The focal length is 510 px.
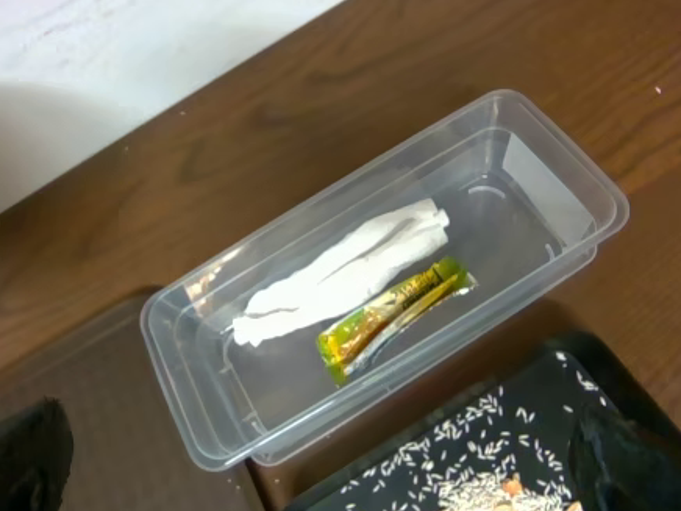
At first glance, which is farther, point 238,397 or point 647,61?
point 647,61

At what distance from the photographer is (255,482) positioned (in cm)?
39.7

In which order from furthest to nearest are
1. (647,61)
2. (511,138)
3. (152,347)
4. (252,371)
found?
(647,61), (252,371), (511,138), (152,347)

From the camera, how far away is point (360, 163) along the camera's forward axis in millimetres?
486

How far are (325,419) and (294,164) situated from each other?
0.242 metres

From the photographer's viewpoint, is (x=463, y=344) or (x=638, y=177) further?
(x=638, y=177)

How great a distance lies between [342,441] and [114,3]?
41.7 centimetres

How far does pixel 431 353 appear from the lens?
408mm

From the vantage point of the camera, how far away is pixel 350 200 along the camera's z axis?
402mm

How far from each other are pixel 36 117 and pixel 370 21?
354mm

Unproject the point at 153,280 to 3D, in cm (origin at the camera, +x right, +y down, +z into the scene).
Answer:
(-17.9, 2.4, 47.6)

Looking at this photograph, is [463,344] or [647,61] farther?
[647,61]

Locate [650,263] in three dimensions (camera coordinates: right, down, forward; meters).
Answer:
(0.245, 0.006, 0.411)

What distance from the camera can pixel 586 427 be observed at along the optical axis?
0.301 feet

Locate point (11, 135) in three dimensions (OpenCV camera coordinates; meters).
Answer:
(-0.318, -0.116, 0.472)

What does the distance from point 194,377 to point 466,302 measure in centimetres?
22.1

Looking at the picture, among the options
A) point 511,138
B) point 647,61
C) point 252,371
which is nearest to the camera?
point 511,138

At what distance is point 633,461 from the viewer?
3.09 inches

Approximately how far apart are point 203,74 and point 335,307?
0.999 feet

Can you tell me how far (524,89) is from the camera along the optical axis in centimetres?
48.7

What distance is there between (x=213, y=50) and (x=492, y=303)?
14.89 inches

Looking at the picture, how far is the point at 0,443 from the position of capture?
7.2 cm

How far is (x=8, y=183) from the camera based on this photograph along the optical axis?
0.514m
